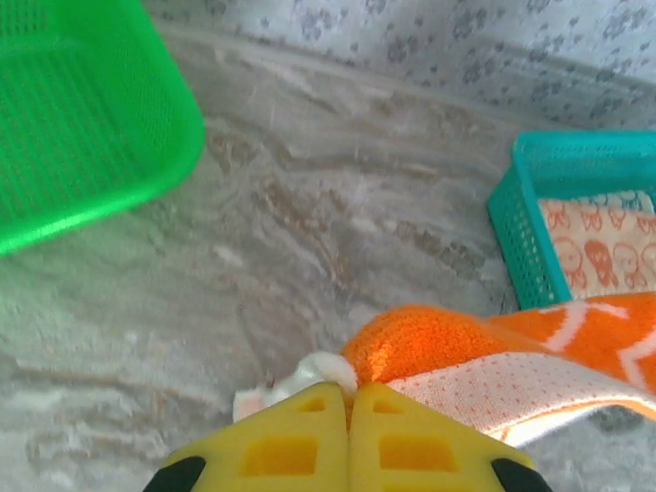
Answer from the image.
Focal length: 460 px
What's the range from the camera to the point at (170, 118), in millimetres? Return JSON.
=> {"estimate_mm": 395}
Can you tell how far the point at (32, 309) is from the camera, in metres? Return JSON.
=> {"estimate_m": 0.389}
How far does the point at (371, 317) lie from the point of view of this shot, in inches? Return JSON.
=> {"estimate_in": 19.0}
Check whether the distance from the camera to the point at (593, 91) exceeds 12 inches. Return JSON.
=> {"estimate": true}
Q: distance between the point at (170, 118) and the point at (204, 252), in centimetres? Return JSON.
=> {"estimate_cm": 12.9}
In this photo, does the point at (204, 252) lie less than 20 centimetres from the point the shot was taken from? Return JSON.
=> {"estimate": false}
